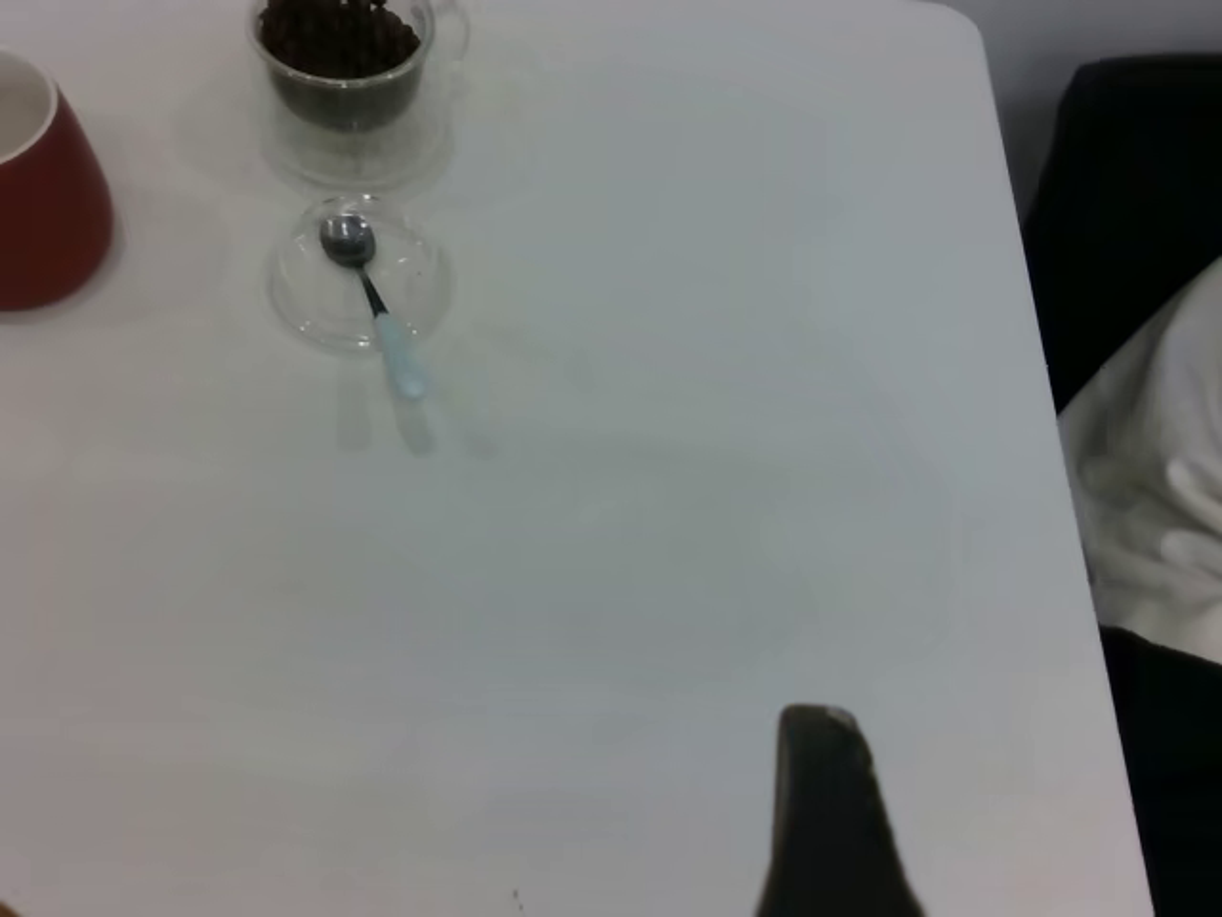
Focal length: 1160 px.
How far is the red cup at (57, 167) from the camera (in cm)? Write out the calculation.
Real size ≈ 9.2 cm
Edge pixels: (57, 88), (57, 298)
Apparent size = 298 - 88 = 210 px
Distance from the camera = focal length · real size / apparent size = 1160 · 9.2 / 210 = 50.8 cm
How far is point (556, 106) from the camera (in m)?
0.662
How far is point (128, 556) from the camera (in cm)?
49.3
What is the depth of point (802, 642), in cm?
50.5
